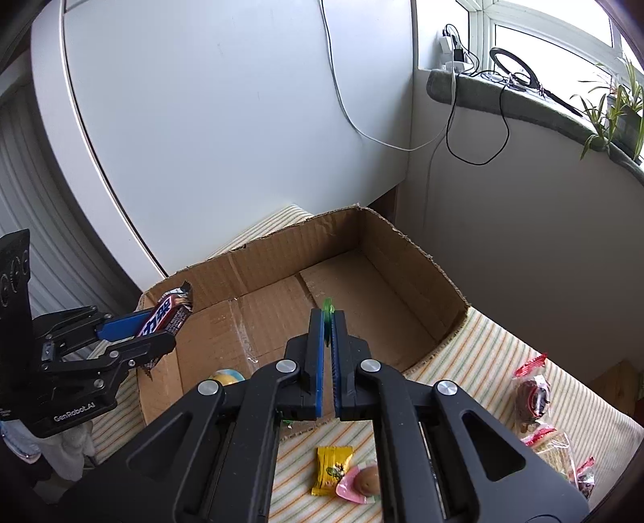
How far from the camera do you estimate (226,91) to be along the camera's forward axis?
9.11 inches

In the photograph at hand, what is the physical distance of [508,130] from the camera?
364mm

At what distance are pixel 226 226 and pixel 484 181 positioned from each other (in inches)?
21.42

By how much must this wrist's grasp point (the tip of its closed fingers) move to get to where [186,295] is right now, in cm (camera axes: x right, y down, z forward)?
(-10.2, -0.6, 3.1)

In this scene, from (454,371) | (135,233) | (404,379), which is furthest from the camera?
(135,233)

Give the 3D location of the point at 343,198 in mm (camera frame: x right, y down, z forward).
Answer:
(42, -116, 504)

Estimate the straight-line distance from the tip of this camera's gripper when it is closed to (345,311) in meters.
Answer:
0.12

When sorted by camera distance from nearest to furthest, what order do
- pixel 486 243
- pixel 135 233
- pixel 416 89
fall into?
pixel 135 233, pixel 416 89, pixel 486 243

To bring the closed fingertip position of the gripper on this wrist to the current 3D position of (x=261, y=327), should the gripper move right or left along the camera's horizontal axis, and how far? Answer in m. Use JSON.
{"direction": "left", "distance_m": 0.064}

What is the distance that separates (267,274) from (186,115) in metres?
0.21

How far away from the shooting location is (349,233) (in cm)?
28.1

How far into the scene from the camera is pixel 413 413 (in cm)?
5.4

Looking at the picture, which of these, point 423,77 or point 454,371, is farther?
point 423,77

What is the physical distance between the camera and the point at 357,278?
0.877ft

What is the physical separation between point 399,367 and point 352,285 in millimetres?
102

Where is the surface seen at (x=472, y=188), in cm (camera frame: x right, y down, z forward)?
(35.6, -15.7, 50.3)

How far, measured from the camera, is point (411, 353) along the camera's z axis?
0.662 ft

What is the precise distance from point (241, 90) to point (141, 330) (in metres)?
0.28

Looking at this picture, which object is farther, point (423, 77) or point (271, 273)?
point (423, 77)

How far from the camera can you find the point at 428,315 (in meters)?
0.21

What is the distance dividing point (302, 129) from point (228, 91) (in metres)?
0.14

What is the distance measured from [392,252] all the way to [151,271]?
296mm

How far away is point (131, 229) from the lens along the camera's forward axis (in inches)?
9.02

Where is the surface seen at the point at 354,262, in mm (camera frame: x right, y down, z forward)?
(36, 9, 284)

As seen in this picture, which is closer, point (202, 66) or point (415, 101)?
point (202, 66)

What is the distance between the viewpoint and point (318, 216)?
0.838 ft

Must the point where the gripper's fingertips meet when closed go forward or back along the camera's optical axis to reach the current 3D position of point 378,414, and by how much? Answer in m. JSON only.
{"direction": "back", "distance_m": 0.067}
